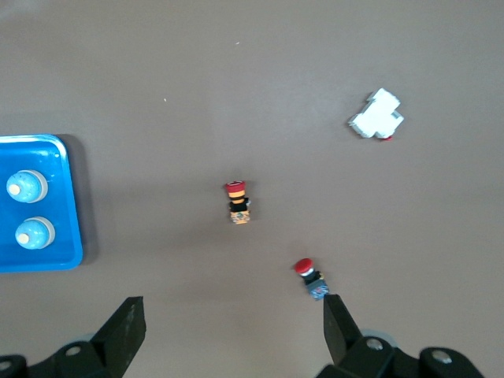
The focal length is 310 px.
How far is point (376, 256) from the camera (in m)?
0.60
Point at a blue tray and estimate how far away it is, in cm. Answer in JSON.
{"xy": [37, 153], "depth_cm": 58.5}
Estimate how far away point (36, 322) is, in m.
0.65
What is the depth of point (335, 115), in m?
0.56
